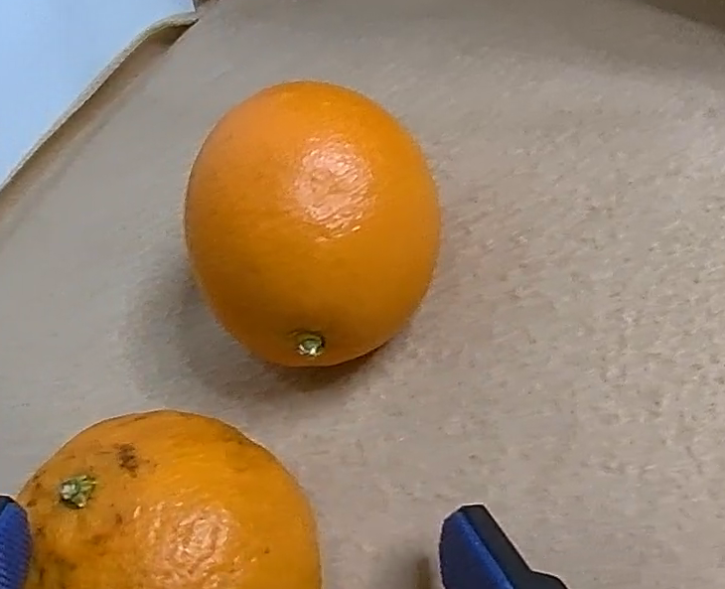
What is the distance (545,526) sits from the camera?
0.131m

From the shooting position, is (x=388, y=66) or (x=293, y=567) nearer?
(x=293, y=567)

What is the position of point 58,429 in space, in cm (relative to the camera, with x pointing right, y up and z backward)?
(-10.5, -4.7, -18.9)

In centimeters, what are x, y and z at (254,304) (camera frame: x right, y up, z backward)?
(-2.5, -0.2, -14.1)

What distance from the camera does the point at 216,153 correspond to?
0.147 meters

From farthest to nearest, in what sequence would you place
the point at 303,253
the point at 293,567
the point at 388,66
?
1. the point at 388,66
2. the point at 303,253
3. the point at 293,567

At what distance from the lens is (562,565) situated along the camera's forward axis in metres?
0.125

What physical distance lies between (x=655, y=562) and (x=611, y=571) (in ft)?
0.036

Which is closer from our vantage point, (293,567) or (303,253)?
(293,567)

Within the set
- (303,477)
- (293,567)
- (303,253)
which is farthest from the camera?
(303,477)

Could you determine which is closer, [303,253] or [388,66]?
[303,253]

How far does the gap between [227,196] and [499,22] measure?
0.132 metres

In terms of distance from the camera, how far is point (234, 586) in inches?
4.05

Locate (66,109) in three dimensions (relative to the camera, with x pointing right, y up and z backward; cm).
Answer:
(-13.9, 9.3, -26.2)

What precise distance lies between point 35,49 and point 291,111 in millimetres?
174

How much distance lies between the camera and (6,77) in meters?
0.231

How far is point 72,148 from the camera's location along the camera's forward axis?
0.870 feet

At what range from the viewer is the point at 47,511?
106 millimetres

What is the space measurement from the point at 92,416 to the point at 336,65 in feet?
0.521

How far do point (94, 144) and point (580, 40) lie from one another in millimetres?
215

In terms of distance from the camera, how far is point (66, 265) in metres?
0.229

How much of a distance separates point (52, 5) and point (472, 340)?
23.4 cm

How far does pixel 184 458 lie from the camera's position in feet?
0.379
